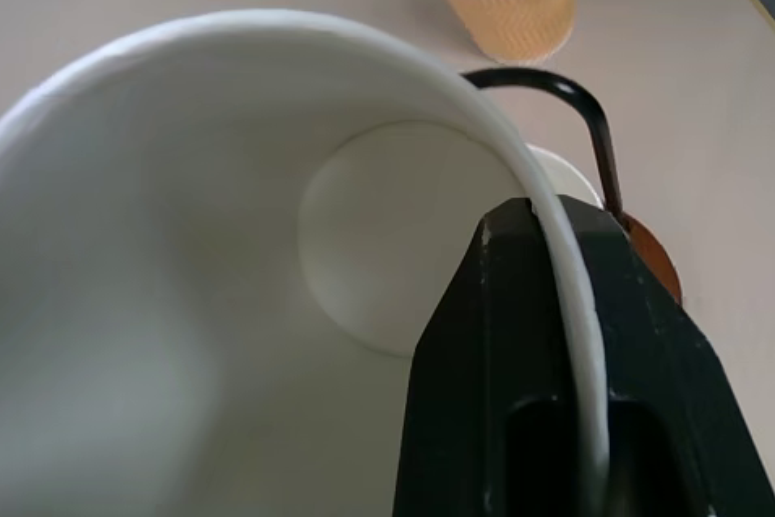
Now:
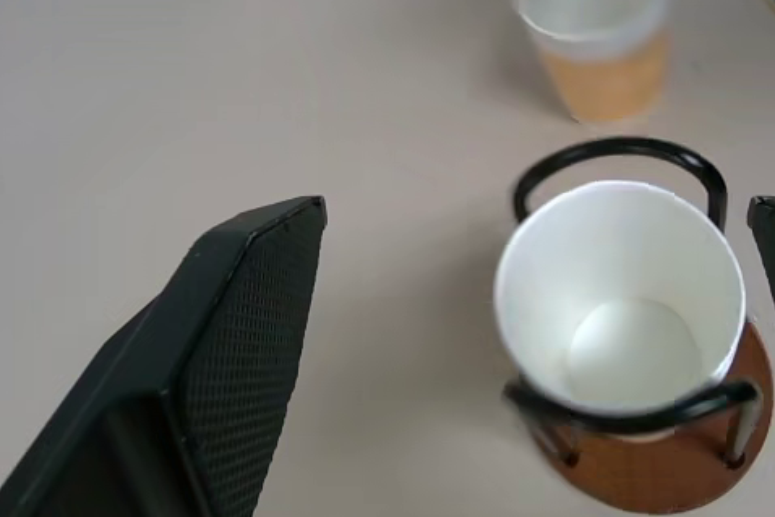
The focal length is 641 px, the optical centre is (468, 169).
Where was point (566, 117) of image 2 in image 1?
[477, 53]
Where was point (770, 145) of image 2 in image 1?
[686, 73]
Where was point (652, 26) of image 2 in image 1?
out of view
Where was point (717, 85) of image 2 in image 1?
[633, 12]
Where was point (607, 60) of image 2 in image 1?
out of view
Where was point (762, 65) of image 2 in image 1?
out of view
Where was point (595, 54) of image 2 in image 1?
out of view
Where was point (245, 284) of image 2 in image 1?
on the gripper
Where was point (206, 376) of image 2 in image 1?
on the gripper
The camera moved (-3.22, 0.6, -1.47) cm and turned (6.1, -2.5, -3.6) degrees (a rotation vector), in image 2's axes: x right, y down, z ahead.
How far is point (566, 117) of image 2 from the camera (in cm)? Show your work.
Match in image 1: (477, 53)
Lens distortion: small
Corrected for the turn = (477, 53) rotated by (-6.1, 2.5, 3.6) degrees = (510, 124)
Disparity in x = 510 - 566 = -56 px
Pixels from centre = 510 - 468 = 42 px
Depth = (focal length · move right - pixels from centre · move ahead) / disparity = (641 · (-3.22) - 42 · (-1.47)) / (-56) = (-2064.02 - (-61.74)) / (-56) = -2002.28 / (-56) = 35.8 cm
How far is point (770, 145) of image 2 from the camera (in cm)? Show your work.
Match in image 1: (686, 73)
Lens distortion: small
Corrected for the turn = (686, 73) rotated by (-6.1, 2.5, 3.6) degrees = (719, 156)
Disparity in x = 719 - 770 = -51 px
Pixels from centre = 719 - 468 = 251 px
Depth = (focal length · move right - pixels from centre · move ahead) / disparity = (641 · (-3.22) - 251 · (-1.47)) / (-51) = (-2064.02 - (-368.97)) / (-51) = -1695.05 / (-51) = 33.2 cm
